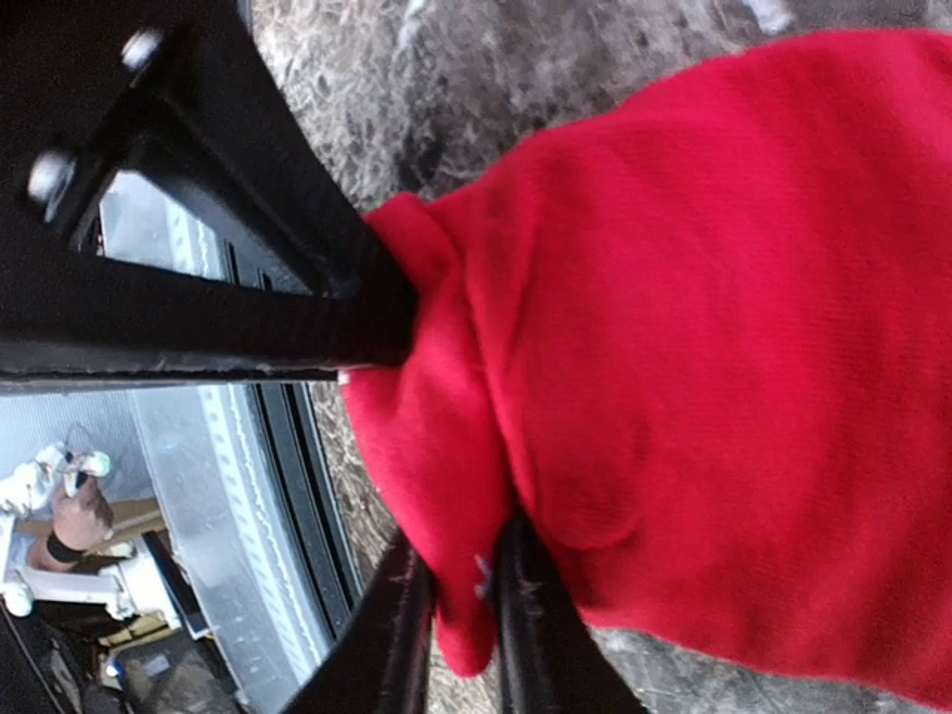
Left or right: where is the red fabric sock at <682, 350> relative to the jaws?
right
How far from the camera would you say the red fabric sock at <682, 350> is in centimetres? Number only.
6.1
